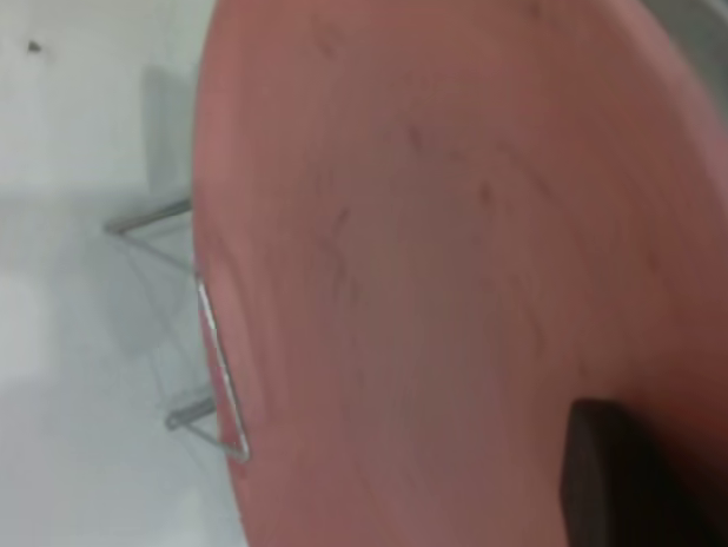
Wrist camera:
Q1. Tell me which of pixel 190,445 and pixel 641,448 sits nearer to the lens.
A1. Pixel 641,448.

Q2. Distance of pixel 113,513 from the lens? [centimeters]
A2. 29.6 cm.

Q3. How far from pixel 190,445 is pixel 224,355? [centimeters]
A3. 6.3 cm.

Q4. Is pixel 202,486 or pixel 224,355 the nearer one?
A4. Pixel 224,355.

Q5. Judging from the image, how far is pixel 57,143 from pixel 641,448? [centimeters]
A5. 24.9 cm.

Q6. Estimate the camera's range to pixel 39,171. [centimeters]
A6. 27.8 cm.

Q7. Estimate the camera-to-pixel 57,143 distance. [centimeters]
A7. 28.1 cm.

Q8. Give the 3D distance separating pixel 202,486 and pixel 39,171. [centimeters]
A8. 14.7 cm.

